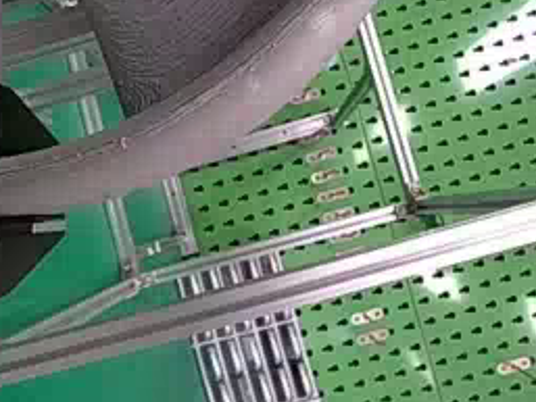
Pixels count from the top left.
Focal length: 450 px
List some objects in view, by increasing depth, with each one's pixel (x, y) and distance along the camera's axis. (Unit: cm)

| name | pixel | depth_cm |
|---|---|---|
| aluminum profile frame | [65, 30] | 29.8 |
| aluminum profile frame | [393, 123] | 64.0 |
| aluminum profile frame | [174, 194] | 106.8 |
| green perforated panel | [286, 188] | 109.6 |

